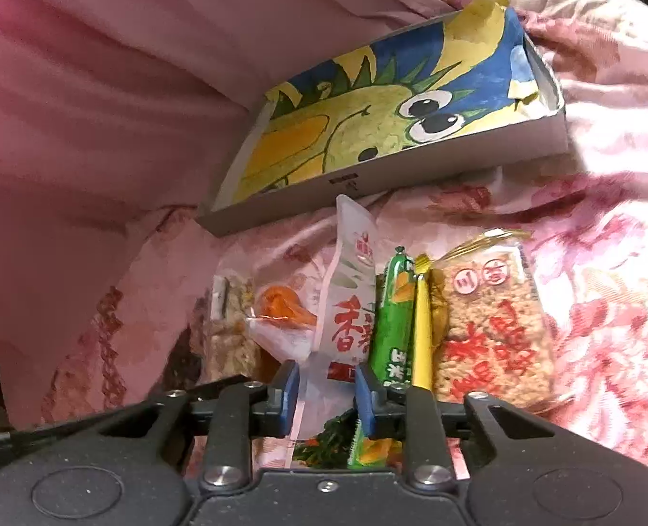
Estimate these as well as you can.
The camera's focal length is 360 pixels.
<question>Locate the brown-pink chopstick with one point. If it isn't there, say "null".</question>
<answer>null</answer>
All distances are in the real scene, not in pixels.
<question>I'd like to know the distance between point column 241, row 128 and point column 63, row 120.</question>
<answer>around 26.9 centimetres</answer>
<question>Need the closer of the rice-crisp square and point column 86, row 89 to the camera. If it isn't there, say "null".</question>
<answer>the rice-crisp square</answer>
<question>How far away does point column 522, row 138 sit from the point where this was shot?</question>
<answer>around 19.6 centimetres</answer>
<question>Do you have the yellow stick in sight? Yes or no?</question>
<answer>yes</answer>
